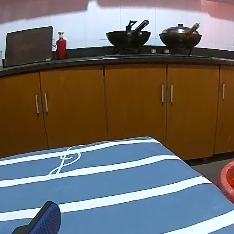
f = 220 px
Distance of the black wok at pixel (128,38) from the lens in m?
approx. 1.38 m
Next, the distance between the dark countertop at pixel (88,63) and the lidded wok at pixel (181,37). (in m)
approx. 0.69 m
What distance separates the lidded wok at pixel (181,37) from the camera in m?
approx. 1.42 m
